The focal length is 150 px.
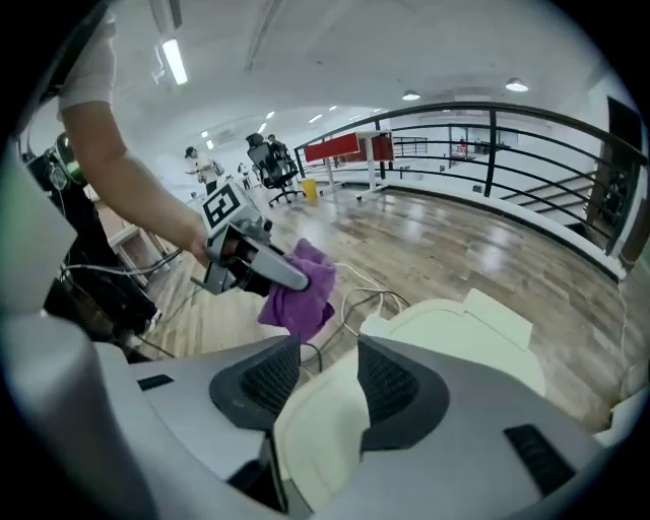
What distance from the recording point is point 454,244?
0.806 m

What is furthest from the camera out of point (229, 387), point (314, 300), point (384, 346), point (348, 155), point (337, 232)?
point (348, 155)

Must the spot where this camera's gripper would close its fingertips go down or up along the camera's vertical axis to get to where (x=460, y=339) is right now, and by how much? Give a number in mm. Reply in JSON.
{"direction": "down", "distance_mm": 28}

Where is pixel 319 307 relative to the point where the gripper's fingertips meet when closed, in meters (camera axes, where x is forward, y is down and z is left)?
(0.080, 0.004, 0.004)

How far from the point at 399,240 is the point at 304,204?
61.31 inches

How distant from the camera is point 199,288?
1.008 meters

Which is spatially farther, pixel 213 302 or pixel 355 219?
pixel 355 219

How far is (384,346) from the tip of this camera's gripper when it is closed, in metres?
0.050

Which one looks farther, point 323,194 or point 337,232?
point 323,194

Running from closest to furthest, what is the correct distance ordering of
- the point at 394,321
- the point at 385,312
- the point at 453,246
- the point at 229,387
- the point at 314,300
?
the point at 229,387 → the point at 394,321 → the point at 314,300 → the point at 385,312 → the point at 453,246

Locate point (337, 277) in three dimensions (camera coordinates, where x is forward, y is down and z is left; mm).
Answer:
(814, 85, -50)

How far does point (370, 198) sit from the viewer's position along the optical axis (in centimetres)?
174.7

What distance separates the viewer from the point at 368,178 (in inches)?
89.59

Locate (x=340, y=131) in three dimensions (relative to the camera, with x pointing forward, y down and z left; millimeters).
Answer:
(2148, -2228, -211)

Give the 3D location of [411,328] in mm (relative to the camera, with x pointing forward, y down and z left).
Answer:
(147, 72, -90)

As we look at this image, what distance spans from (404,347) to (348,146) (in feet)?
5.992

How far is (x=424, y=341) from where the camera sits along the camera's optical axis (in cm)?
13.9

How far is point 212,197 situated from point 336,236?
102.9 centimetres

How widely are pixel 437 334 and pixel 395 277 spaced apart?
0.631 metres

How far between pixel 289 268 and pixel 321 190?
255.5cm

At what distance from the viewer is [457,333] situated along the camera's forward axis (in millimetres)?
125

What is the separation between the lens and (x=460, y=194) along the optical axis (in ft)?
4.053

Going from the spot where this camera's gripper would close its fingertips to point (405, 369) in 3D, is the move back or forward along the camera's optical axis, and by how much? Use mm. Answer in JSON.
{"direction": "back", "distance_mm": 56}

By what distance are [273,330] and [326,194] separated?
2.171 metres

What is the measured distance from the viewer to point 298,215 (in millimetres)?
1778

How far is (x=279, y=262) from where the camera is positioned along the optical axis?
6.99 inches

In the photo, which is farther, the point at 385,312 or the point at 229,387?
the point at 385,312
